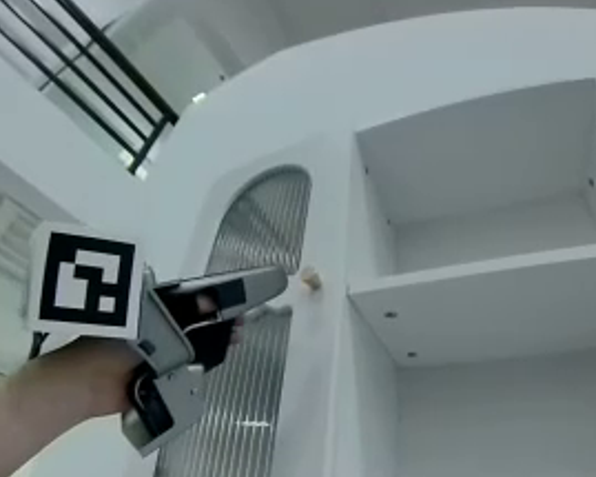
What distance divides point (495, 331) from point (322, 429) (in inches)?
10.78

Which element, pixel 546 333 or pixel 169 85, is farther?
pixel 169 85

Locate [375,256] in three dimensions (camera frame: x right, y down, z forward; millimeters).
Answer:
(122, 26, 522)

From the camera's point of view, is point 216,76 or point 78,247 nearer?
point 78,247

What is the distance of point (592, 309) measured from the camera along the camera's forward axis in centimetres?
31.6

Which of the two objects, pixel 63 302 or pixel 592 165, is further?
pixel 592 165

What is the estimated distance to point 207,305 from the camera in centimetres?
23.8

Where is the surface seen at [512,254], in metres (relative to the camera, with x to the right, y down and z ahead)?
(0.391, 0.013, 0.554)

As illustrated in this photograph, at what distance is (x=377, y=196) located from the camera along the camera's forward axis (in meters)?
0.643

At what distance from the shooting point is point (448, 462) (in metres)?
0.385

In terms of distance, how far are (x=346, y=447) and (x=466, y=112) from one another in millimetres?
522

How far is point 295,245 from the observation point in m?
0.443

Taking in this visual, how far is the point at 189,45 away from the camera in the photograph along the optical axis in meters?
4.403

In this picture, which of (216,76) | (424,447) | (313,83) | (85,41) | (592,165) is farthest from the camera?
(216,76)

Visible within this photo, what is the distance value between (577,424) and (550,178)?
0.437 m

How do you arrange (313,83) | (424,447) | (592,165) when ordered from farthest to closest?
(313,83)
(592,165)
(424,447)

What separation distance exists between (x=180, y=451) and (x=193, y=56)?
522.3 cm

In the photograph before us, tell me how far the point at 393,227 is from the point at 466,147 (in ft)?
0.748

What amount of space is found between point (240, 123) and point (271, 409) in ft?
5.299

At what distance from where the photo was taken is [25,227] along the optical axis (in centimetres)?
178.9

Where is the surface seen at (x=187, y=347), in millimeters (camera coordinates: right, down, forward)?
(-77, 72, 214)

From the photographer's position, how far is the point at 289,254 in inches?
17.23

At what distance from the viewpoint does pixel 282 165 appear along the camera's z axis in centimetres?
59.7
